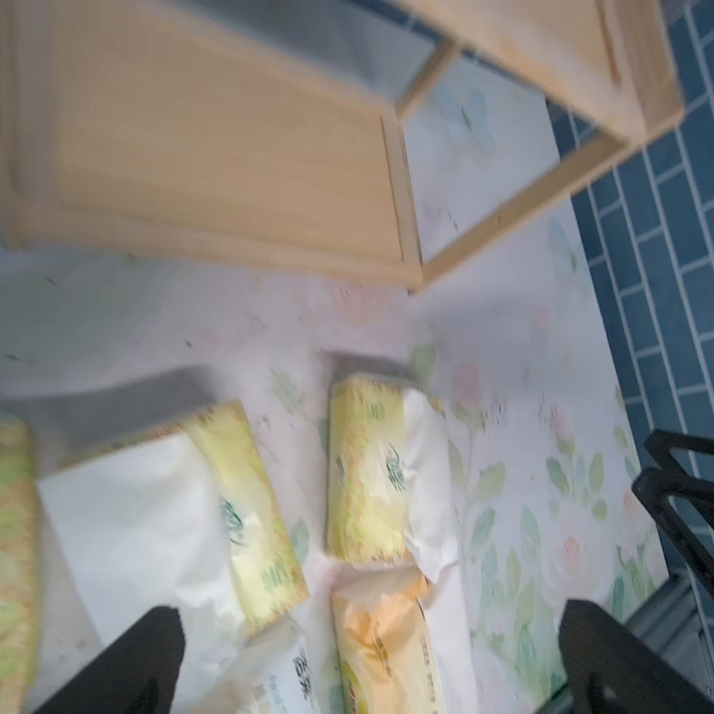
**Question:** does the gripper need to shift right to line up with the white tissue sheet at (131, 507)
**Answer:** no

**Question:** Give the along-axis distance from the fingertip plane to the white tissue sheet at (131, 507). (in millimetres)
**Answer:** 86 millimetres

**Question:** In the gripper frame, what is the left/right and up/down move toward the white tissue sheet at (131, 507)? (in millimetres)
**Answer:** 117 millimetres to the left, then 51 millimetres down

